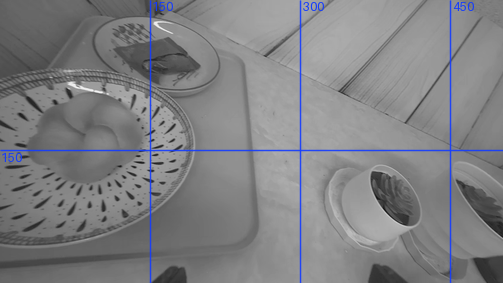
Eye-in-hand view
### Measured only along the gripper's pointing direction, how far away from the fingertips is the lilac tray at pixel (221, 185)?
159 millimeters forward.

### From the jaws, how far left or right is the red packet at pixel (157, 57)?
Roughly 188 millimeters to the left.

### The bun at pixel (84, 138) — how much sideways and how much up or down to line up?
Roughly 195 millimeters to the left and 14 millimeters up.

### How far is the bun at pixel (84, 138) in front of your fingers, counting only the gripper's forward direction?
130 millimeters in the pointing direction.

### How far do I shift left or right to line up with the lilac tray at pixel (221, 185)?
67 millimeters to the left or so.

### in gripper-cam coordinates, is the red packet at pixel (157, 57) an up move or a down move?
The gripper should go up.

